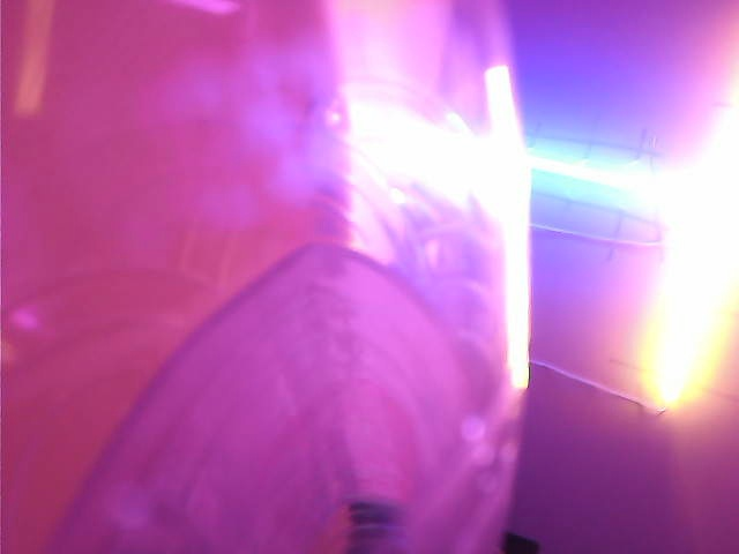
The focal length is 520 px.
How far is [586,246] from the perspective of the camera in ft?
5.083

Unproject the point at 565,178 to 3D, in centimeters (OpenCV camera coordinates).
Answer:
(57.9, -29.8, 161.4)

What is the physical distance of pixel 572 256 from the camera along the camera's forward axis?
1569 millimetres

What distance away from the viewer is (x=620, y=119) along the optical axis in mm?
1550

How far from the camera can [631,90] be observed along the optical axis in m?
1.515

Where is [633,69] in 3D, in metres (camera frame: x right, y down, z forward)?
(0.731, -0.584, 1.499)

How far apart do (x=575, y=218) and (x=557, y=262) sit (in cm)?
14.7

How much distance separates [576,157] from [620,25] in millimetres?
373

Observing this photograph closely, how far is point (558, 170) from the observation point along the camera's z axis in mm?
1622

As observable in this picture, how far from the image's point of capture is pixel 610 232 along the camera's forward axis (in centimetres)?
153.3

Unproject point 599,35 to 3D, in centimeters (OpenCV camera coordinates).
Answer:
(64.0, -68.8, 151.1)

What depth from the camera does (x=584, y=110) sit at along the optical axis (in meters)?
1.586

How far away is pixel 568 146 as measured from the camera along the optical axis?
5.292 ft

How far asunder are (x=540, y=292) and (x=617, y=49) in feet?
2.389

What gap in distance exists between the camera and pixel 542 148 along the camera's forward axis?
5.378 feet
